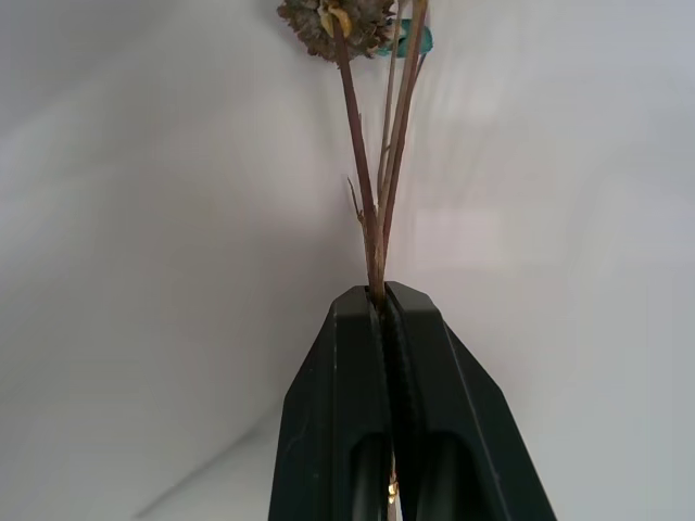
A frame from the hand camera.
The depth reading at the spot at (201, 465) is 103mm.
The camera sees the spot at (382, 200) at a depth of 104mm.
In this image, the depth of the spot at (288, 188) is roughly 110mm.
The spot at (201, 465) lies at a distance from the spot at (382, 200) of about 78mm.
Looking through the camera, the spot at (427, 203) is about 112mm away.
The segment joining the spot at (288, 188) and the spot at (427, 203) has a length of 36mm.
